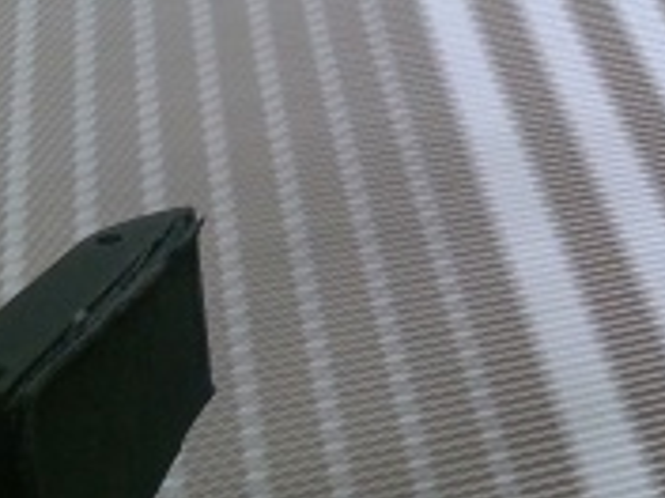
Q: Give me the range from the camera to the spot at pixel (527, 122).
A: 172 millimetres
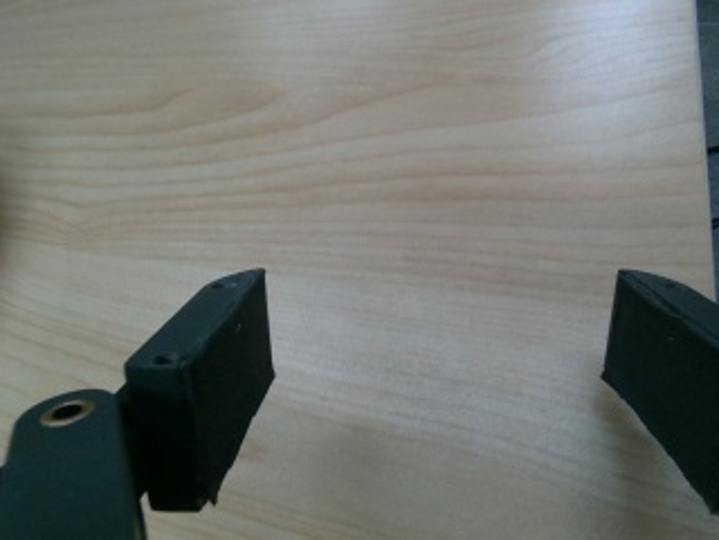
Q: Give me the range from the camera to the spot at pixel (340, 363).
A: 132 millimetres
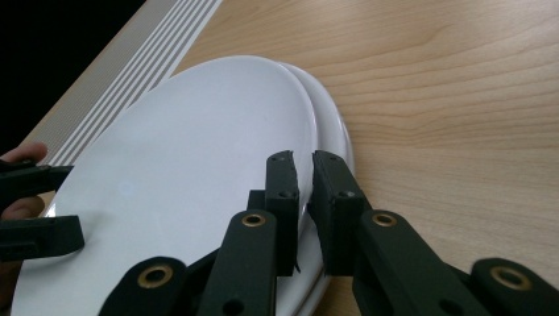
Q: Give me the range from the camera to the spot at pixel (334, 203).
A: 73 millimetres
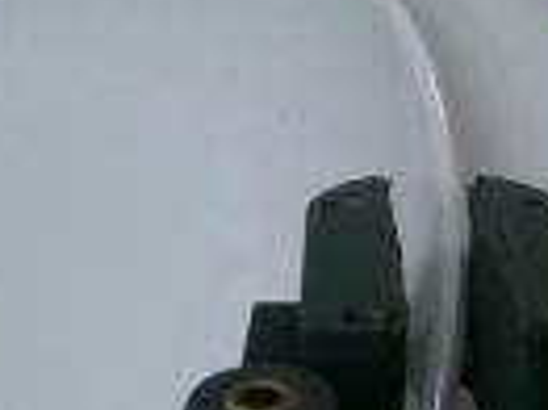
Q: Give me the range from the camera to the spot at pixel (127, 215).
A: 185 millimetres
